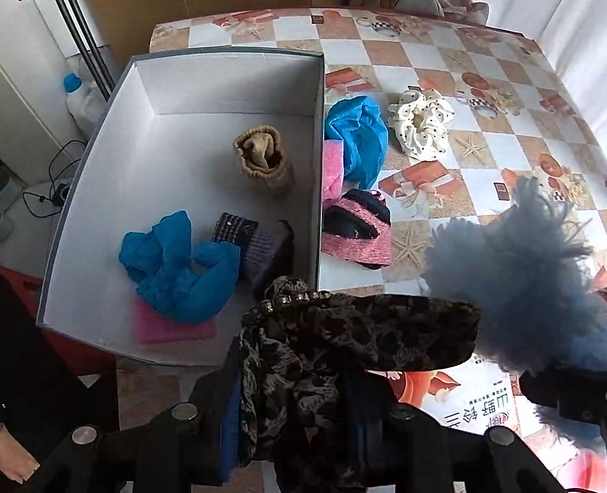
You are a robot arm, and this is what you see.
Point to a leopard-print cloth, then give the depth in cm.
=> (317, 372), 9.6 centimeters
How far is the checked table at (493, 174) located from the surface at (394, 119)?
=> 14.7 centimeters
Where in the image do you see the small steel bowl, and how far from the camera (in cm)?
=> I can't find the small steel bowl in this picture.
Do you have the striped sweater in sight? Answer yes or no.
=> No
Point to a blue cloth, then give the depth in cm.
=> (179, 267), 25.6 centimeters
